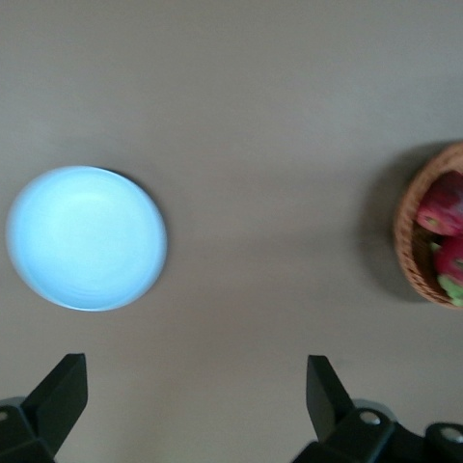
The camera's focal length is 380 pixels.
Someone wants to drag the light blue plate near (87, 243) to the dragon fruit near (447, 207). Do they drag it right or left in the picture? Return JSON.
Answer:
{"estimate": "right"}
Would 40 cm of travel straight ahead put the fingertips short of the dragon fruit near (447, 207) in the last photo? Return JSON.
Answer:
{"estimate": false}
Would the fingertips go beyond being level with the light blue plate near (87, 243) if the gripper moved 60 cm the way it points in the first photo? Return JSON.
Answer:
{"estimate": true}
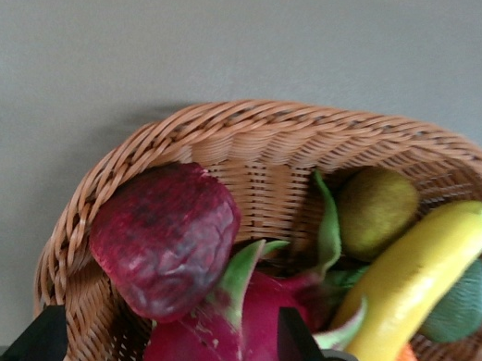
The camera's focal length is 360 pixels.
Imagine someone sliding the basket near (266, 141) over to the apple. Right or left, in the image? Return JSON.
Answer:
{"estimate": "left"}
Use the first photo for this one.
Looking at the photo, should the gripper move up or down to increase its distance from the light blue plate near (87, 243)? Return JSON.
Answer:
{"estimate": "down"}
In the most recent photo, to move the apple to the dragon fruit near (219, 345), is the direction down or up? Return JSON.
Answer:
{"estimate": "down"}
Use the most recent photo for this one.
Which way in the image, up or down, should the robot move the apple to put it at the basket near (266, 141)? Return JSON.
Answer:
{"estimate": "up"}
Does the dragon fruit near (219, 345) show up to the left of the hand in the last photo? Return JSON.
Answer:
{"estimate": false}
